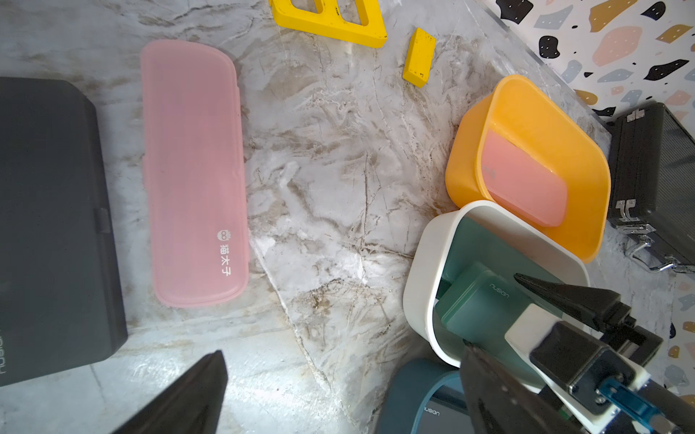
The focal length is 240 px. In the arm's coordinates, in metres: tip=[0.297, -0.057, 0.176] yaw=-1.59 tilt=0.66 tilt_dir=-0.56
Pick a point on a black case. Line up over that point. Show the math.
Black case: at (61, 302)
Going straight down, the gripper lands at: (284, 291)
Error right in the picture ≈ -0.157 m
Error up in the picture ≈ 0.007 m (measured in the arm's xy plane; from this camera angle, the point appears below the landing spot)
Picture right, in the arm's axes = (cos(yaw), sin(yaw)) = (cos(-1.59), sin(-1.59)) = (-0.019, -1.000)
Picture up, in the arm's axes = (-sin(yaw), cos(yaw)) = (1.000, -0.019)
Move = error right × picture right + error up × picture up = -0.157 × (-0.019, -1.000) + 0.007 × (1.000, -0.019) = (0.010, 0.157) m
Goal = tip + move = (0.297, -0.057) + (0.010, 0.157) = (0.307, 0.100) m
Length of the move = √(0.010² + 0.157²) = 0.157 m
Lined up to begin with (within 0.02 m)? 0.157 ≥ 0.02, so no
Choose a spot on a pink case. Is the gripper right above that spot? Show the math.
Pink case: at (194, 147)
Going straight down, the gripper lands at: (284, 291)
Error right in the picture ≈ -0.081 m
Error up in the picture ≈ 0.124 m
Picture right, in the arm's axes = (cos(yaw), sin(yaw)) = (cos(-1.59), sin(-1.59)) = (-0.019, -1.000)
Picture up, in the arm's axes = (-sin(yaw), cos(yaw)) = (1.000, -0.019)
Move = error right × picture right + error up × picture up = -0.081 × (-0.019, -1.000) + 0.124 × (1.000, -0.019) = (0.126, 0.079) m
Goal = tip + move = (0.297, -0.057) + (0.126, 0.079) = (0.423, 0.022) m
Length of the move = √(0.126² + 0.079²) = 0.149 m
Lined up (within 0.02 m)? 0.149 ≥ 0.02, so no
